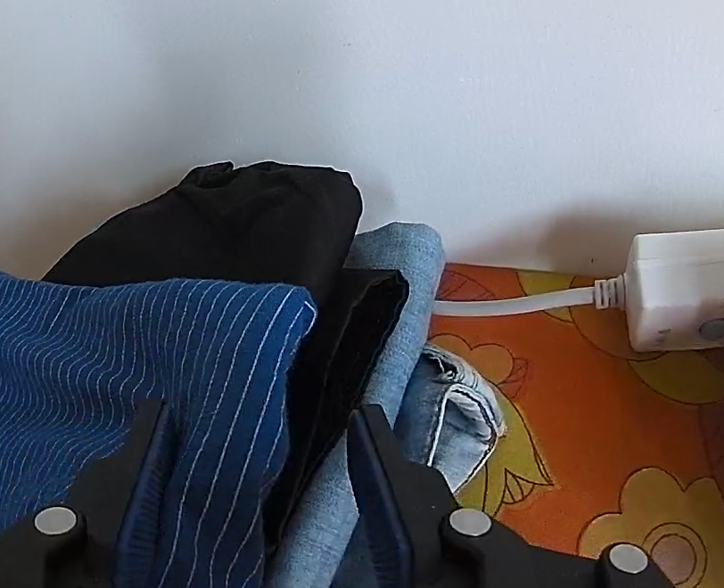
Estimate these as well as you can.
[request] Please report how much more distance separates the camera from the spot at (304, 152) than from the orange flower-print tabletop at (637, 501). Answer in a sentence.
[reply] I'd say 7.8 centimetres.
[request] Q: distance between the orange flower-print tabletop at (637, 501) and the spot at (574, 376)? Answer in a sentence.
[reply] I'd say 5.8 centimetres.
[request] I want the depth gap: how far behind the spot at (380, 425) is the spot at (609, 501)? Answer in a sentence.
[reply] The spot at (609, 501) is farther by 5.9 centimetres.
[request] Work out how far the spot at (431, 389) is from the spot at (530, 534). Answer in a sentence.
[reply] The distance is about 6.6 centimetres.
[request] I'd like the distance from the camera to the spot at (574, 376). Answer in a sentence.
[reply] The camera is 20.7 centimetres from the spot at (574, 376).
